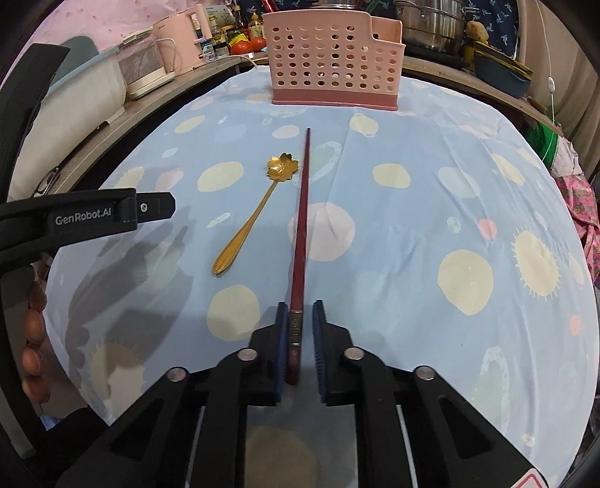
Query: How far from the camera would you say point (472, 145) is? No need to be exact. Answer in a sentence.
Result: Looking through the camera, point (472, 145) is about 8 inches away.
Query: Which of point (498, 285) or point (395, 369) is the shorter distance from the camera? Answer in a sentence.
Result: The nearer to the camera, of point (498, 285) and point (395, 369), is point (395, 369).
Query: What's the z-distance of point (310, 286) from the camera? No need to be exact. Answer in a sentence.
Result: The z-distance from the camera to point (310, 286) is 5 inches.
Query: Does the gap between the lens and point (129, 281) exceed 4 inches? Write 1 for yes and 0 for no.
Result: 1
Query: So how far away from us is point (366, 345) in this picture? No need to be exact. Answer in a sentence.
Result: The depth of point (366, 345) is 5 inches.
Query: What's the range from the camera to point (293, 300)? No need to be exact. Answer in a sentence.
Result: The distance from the camera to point (293, 300) is 5 inches.
